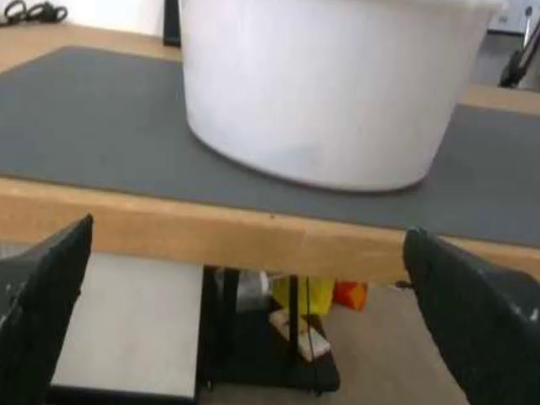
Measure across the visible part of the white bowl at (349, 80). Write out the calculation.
True size ≈ 18.7 cm
Endpoints: (184, 54), (458, 98)
Size in the image = √((458 - 184)² + (98 - 54)²) = 278 px
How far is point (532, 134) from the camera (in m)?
0.500
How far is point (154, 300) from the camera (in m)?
1.044
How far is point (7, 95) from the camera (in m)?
0.368
